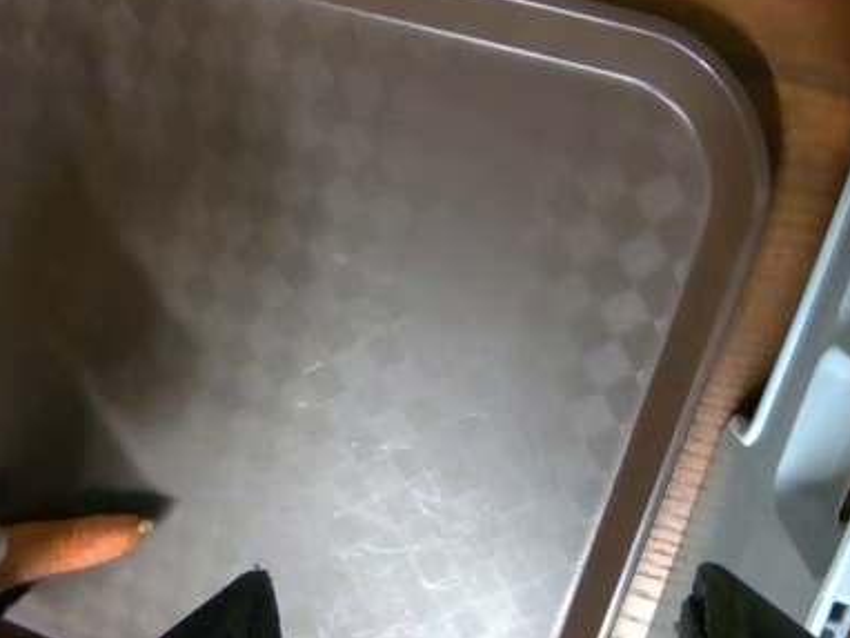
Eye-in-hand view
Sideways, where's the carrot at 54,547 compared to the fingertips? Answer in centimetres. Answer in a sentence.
The off-center distance of the carrot at 54,547 from the gripper centerline is 14.7 cm to the left.
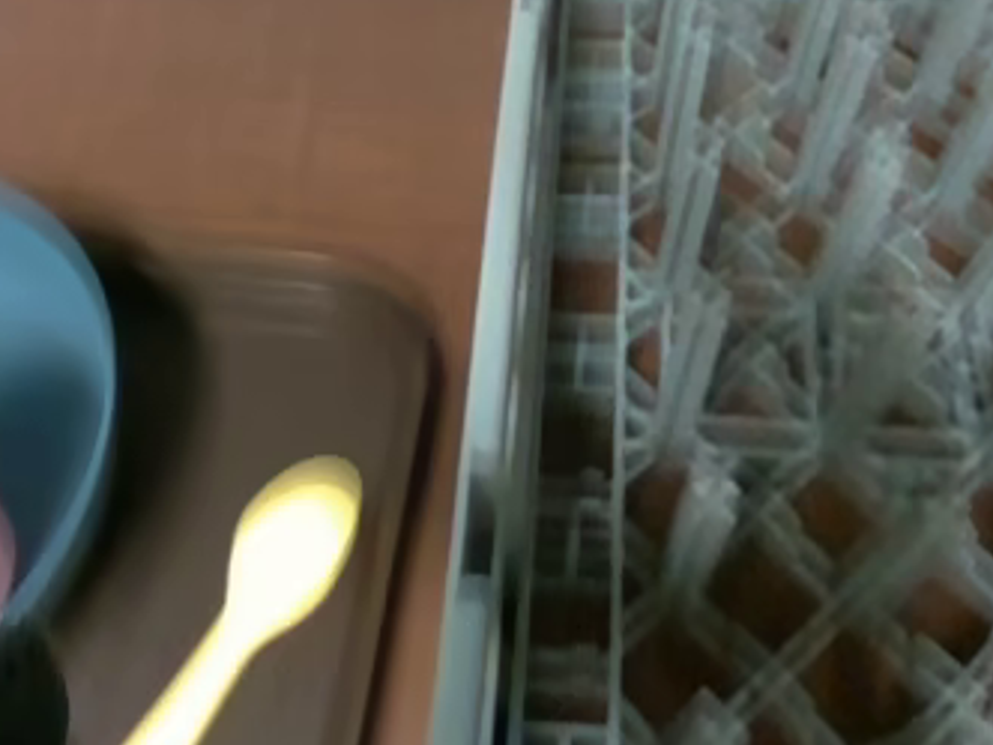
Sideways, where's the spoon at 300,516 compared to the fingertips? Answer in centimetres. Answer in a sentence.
The off-center distance of the spoon at 300,516 from the gripper centerline is 7.2 cm to the left.
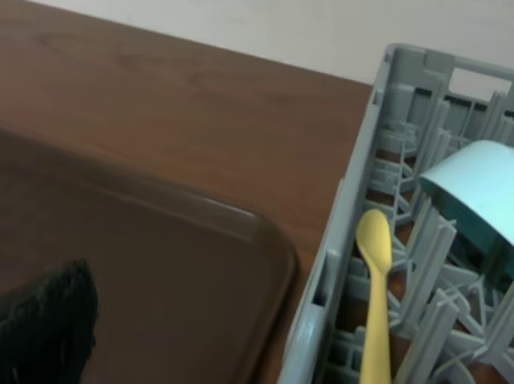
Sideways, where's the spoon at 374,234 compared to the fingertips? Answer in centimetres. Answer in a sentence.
The off-center distance of the spoon at 374,234 from the gripper centerline is 4.0 cm to the right.
